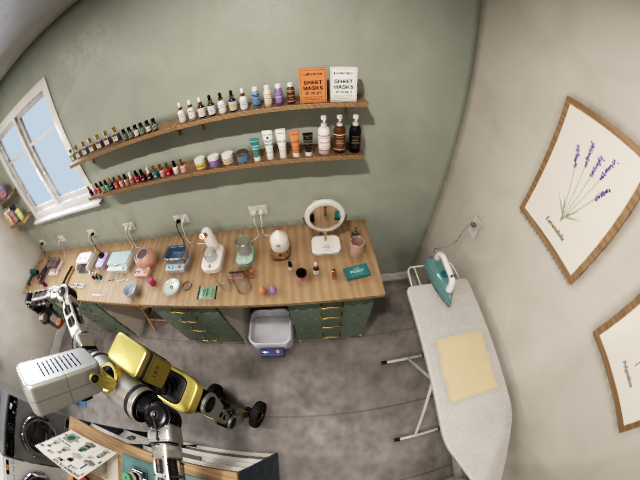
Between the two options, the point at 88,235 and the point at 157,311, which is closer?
the point at 157,311

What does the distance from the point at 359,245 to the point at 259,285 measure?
610 millimetres

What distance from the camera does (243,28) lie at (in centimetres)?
71.6

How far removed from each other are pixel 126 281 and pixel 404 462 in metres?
2.310

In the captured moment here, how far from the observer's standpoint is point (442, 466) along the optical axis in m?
1.054

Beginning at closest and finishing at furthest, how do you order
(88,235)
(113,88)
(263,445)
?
(113,88), (263,445), (88,235)

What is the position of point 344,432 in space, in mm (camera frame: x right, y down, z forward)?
(172, 1352, 1339)

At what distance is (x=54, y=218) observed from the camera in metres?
1.177

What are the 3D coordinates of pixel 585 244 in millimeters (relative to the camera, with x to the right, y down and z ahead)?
(845, 14, 444)

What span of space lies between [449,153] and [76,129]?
2.276m

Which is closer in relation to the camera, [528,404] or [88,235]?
[528,404]

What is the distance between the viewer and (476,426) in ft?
2.146

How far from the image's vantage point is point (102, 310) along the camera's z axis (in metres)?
1.355

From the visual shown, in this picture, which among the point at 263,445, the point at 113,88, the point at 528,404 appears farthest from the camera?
the point at 263,445

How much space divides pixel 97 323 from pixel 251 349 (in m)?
1.627

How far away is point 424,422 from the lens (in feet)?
4.348

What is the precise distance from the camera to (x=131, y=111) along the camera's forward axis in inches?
34.58

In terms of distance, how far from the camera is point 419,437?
4.104 feet

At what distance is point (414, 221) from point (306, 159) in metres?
0.964

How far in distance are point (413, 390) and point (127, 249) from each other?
245.0 cm

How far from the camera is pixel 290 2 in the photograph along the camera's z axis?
0.652 meters

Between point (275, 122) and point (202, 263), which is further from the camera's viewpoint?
point (202, 263)

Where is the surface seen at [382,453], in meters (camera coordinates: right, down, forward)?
(0.436, 1.488, 1.204)
